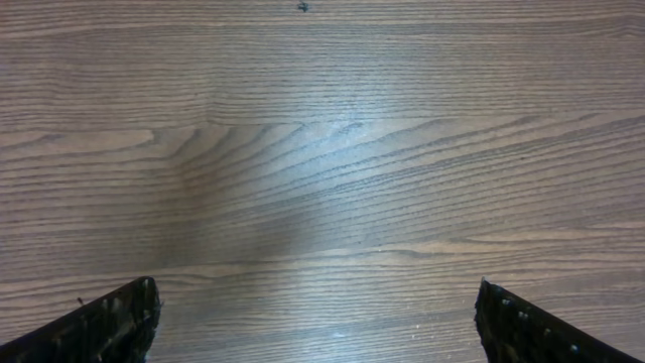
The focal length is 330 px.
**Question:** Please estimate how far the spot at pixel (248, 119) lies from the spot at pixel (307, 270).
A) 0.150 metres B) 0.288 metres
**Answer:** A)

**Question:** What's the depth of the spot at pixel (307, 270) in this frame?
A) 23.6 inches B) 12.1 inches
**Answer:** B)

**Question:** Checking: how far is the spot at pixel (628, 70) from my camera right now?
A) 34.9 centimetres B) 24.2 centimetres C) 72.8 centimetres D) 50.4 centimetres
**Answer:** A)

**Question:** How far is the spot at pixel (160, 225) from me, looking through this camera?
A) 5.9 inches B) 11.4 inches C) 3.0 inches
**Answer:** B)

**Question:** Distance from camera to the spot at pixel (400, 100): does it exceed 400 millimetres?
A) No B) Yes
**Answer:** A)

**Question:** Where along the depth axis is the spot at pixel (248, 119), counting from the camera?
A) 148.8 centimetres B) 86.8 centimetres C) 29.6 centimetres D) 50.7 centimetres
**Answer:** C)

